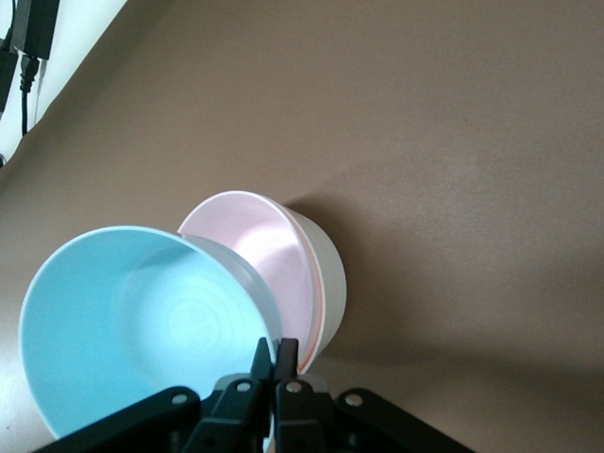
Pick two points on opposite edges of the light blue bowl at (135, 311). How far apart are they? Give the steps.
Actual size ≈ 11.0 cm
Edge pixels: (20, 349), (263, 281)
Size in the image = √((263 − 20)² + (349 − 281)²) = 252 px
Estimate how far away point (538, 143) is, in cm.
17.4
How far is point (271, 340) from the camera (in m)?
0.141
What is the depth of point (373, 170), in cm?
22.3
